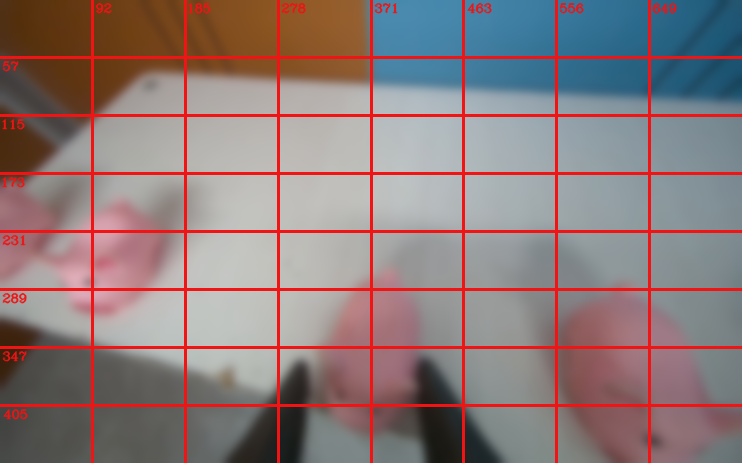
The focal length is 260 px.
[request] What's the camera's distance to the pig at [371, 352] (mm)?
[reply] 82
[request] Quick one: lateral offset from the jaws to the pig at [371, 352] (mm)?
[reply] right: 4
